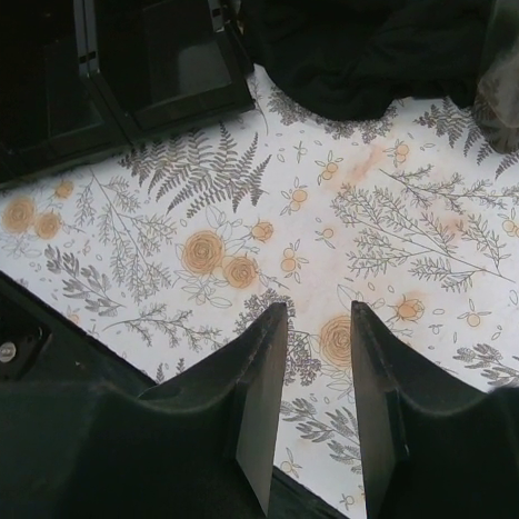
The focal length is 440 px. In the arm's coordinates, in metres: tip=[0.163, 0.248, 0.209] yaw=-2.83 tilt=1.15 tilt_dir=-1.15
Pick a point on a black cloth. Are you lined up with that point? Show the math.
Black cloth: at (347, 49)
Spot straight below the gripper: (381, 348)
Offset right in the image ≈ -0.016 m
Offset up in the image ≈ 0.246 m
Image right, in the arm's axes = (cos(yaw), sin(yaw)) = (cos(-2.83), sin(-2.83)) = (-0.952, -0.307)
Image up, in the arm's axes = (-sin(yaw), cos(yaw)) = (0.307, -0.952)
Move = offset right * image right + offset up * image up = -0.016 * (-0.952, -0.307) + 0.246 * (0.307, -0.952) = (0.091, -0.229) m
Goal = tip + move = (0.163, 0.248) + (0.091, -0.229) = (0.254, 0.019) m
Distance to move = sqrt(0.091^2 + (-0.229)^2) = 0.246 m
Lined up (within 0.02 m)? 0.246 >= 0.02, so no
